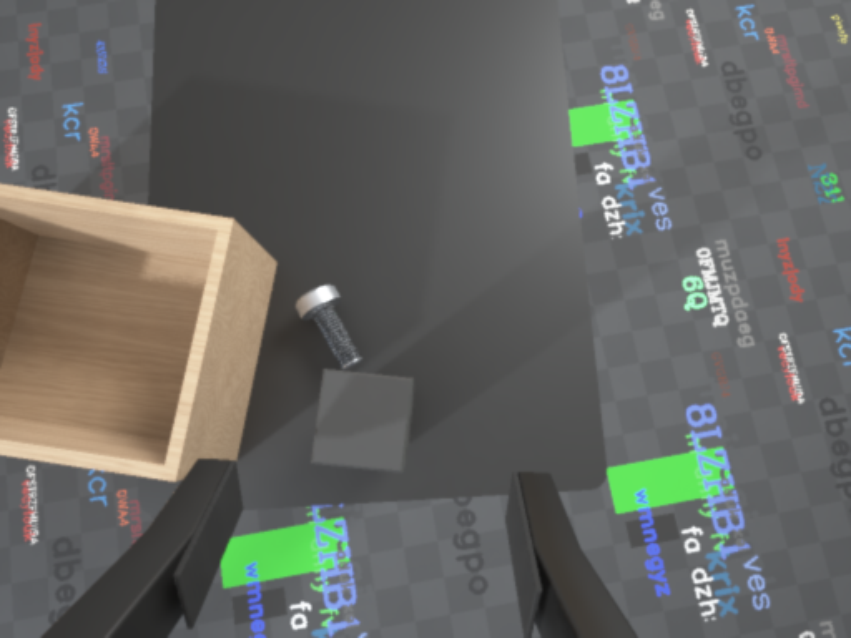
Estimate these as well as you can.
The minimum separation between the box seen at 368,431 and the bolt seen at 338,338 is 9 mm.
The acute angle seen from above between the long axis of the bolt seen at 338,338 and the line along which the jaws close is 58°.
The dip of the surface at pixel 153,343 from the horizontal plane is 0°.
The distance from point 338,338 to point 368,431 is 109 mm.
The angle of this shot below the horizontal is 81°.
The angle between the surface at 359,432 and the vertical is 90°.
